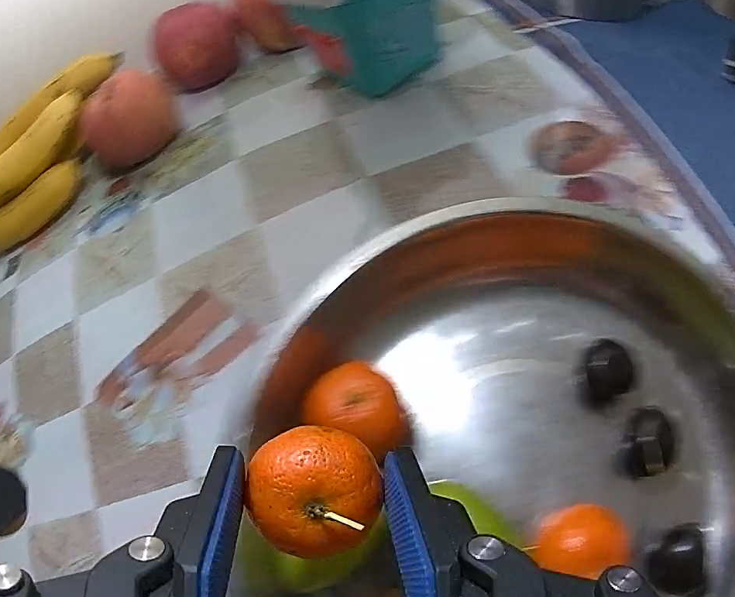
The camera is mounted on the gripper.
Query: Judging from the image, how far is the spot at pixel (202,461) from the spot at pixel (76,9)?
(A) 40.6 cm
(B) 94.6 cm
(C) 62.0 cm
Result: (A) 40.6 cm
Query: Depth estimate for the spot at pixel (28,412), please.
(A) 24.5 cm
(B) 12.8 cm
Result: (A) 24.5 cm
Query: In terms of depth, which comes first from the camera: the spot at pixel (76,9) or the spot at pixel (75,391)?
(A) the spot at pixel (76,9)
(B) the spot at pixel (75,391)
Result: (B) the spot at pixel (75,391)
Query: In this picture, how far from the camera is the spot at pixel (141,279)?
(A) 26.6 cm
(B) 14.5 cm
Result: (A) 26.6 cm
Query: Estimate the distance from the camera to the spot at pixel (202,461).
(A) 3.1 cm
(B) 11.0 cm
(C) 5.8 cm
(D) 20.8 cm
Result: (D) 20.8 cm
Query: Guess how far the spot at pixel (19,63) is from the lens.
(A) 20.0 cm
(B) 32.4 cm
Result: (B) 32.4 cm
